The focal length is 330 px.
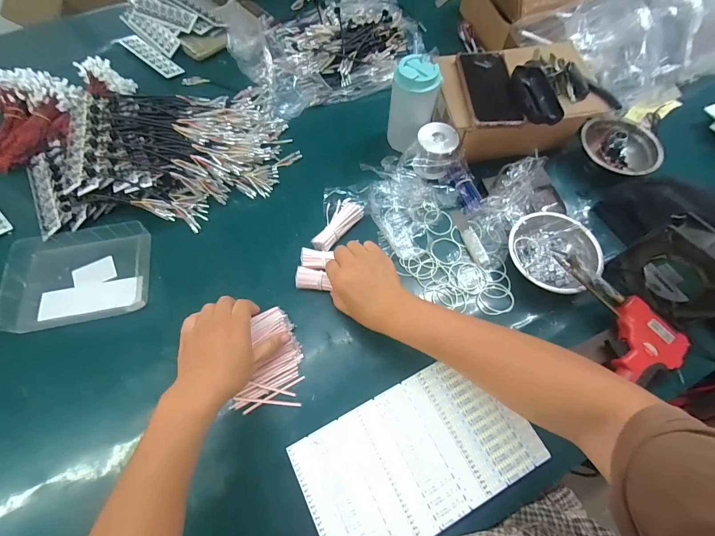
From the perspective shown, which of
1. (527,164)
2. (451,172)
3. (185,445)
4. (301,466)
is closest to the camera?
(185,445)

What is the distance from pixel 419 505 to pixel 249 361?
239mm

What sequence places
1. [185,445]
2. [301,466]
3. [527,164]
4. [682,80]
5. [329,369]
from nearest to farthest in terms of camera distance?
[185,445] → [301,466] → [329,369] → [527,164] → [682,80]

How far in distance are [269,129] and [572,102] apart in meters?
0.50

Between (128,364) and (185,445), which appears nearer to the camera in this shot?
(185,445)

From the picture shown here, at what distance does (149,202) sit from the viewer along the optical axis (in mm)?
509

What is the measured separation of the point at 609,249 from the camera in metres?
0.53

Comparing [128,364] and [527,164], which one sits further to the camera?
[527,164]

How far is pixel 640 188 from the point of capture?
0.48 m

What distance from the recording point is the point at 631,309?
0.42 m

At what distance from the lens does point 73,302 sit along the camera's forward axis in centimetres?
47.7

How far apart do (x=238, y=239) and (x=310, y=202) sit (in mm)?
131

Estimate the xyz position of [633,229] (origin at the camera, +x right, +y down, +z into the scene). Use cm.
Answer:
(42.7, -6.0, 51.0)

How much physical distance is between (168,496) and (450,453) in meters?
0.28

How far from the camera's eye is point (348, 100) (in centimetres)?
65.0

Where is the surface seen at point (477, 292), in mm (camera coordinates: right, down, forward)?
(176, 36, 481)

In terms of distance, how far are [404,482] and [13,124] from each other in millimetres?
848

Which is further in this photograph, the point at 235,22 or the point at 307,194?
the point at 235,22

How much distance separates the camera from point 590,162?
560mm

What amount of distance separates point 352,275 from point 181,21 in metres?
0.69

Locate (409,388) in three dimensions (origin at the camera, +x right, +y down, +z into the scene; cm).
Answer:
(6.3, 14.5, 39.8)

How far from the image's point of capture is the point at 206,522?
1.197ft

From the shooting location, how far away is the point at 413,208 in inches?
21.21
